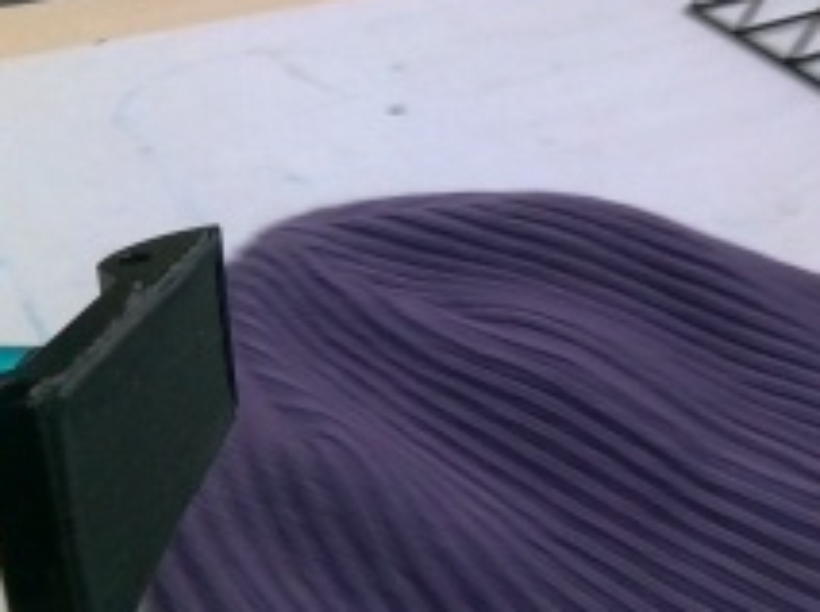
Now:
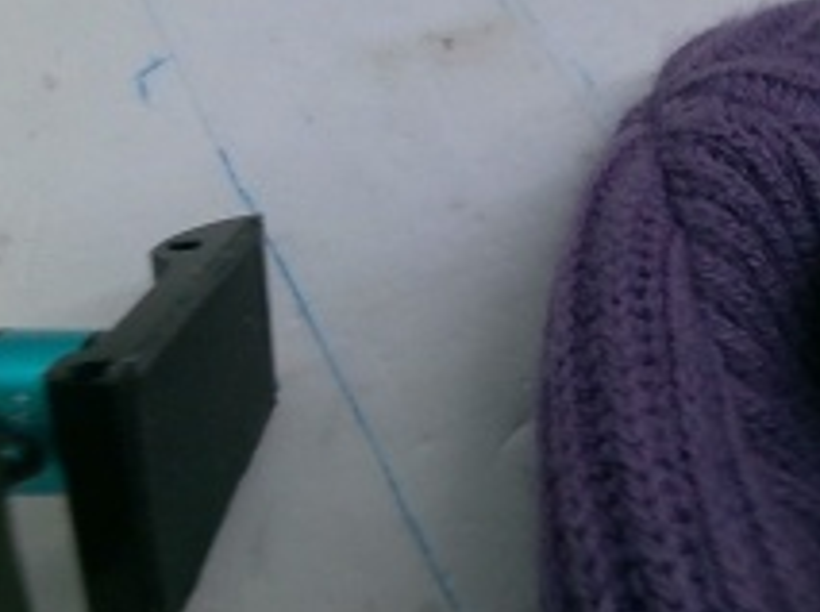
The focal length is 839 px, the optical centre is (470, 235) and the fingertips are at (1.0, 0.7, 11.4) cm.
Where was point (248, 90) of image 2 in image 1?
[45, 275]
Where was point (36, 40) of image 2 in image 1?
out of view
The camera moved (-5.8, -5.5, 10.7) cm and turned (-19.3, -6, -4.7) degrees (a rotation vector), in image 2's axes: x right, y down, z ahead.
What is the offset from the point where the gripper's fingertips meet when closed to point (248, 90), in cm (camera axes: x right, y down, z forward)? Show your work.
In image 1: (45, 275)
Lens distortion: small
Corrected for the turn = (45, 275) rotated by (19.3, 6, 4.7) degrees = (143, -42)
Disparity in y = -42 - 90 = -132 px
Pixels from centre = -42 - 235 = -277 px
Depth = (focal length · move down - pixels from centre · move ahead) / disparity = (839 · (-5.5) - (-277) · 10.7) / (-132) = (-4614.5 - (-2963.9)) / (-132) = -1650.6 / (-132) = 12.5 cm
Right of the camera = (x - centre x) · depth / focal length = (248 - 470) · 12.5 / 839 = -3.3 cm
Down from the camera = (y - centre y) · depth / focal length = (90 - 235) · 12.5 / 839 = -2.2 cm
From the fingertips = (right, down, depth) - fingertips = (-3.3, -2.2, 12.5) - (1.0, 0.7, 11.4) = (-4.3, -2.9, 1.1) cm
Between the fingers? no
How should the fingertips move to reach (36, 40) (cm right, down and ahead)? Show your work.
In image 1: out of view, so can't triangulate
Depth by eye ≈ 12.6 cm
Right of the camera = (x - centre x) · depth / focal length = (36 - 470) · 12.6 / 839 = -6.5 cm
Down from the camera = (y - centre y) · depth / focal length = (40 - 235) · 12.6 / 839 = -2.9 cm
From the fingertips = (right, down, depth) - fingertips = (-6.5, -2.9, 12.6) - (1.0, 0.7, 11.4) = (-7.5, -3.6, 1.2) cm
Between the fingers? no
